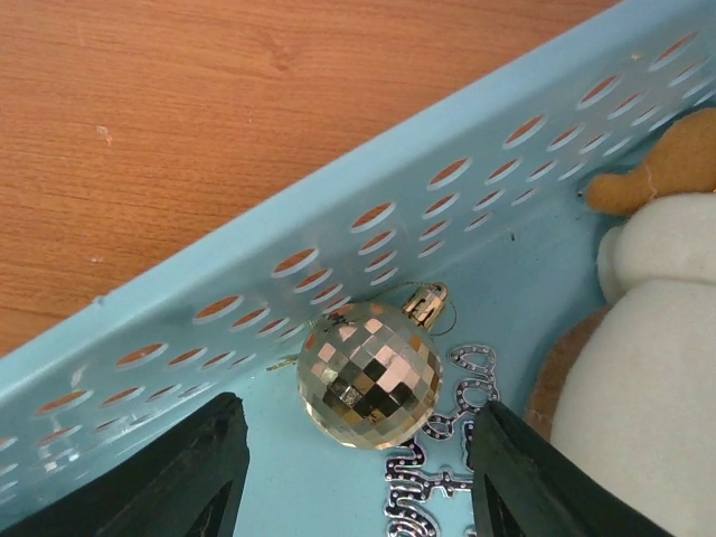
Of the pale blue basket located at (470, 180) and the silver filigree ornament located at (446, 484), the one nearer the lens is the pale blue basket.
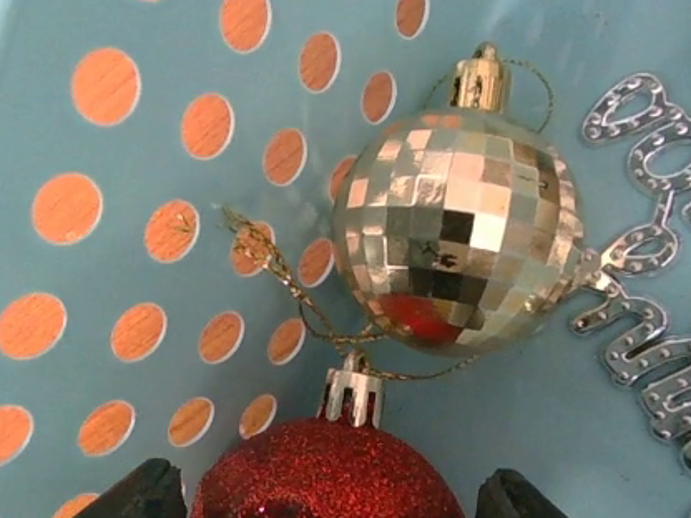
Of the spot at pixel (339, 200) and the spot at pixel (150, 180), the one nearer the lens is the spot at pixel (150, 180).
